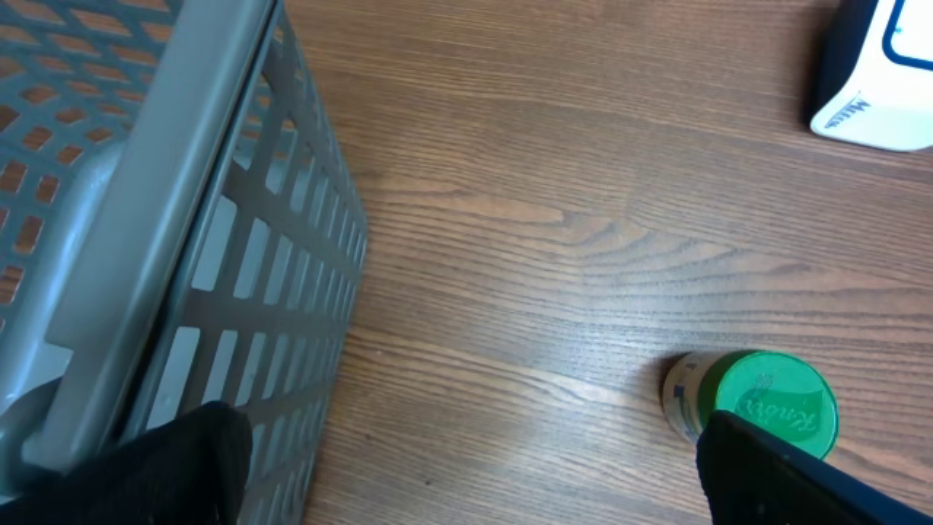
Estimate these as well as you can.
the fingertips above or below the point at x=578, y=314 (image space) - Below.
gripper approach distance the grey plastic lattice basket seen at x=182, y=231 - 0.7 cm.
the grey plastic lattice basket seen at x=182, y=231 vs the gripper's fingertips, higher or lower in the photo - Higher.
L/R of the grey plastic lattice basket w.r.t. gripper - Left.
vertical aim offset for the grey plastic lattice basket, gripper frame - Up: 4.0 cm.
